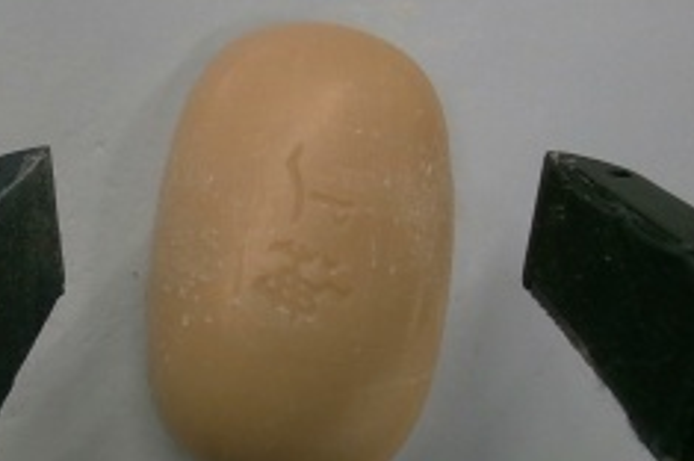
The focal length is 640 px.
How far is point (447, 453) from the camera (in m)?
0.14
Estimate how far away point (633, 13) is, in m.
0.16
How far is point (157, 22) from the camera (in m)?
0.15
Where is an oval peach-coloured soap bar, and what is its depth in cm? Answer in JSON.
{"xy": [302, 234], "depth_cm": 11.6}
